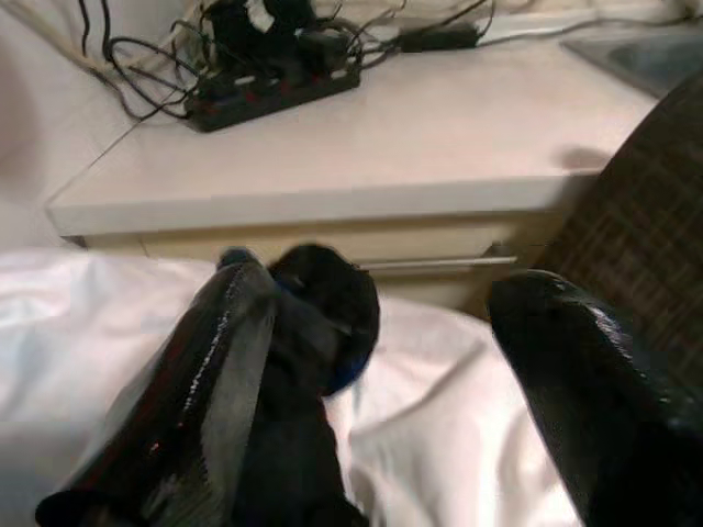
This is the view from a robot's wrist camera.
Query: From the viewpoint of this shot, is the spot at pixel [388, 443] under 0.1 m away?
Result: No.
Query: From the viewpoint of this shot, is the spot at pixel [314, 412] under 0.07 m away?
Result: No.
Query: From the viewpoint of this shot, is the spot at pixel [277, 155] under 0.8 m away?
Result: Yes.
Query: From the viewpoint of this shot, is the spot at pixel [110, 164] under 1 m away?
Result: Yes.
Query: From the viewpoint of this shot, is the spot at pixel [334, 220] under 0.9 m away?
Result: Yes.
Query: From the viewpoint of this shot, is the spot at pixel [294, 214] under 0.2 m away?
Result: No.
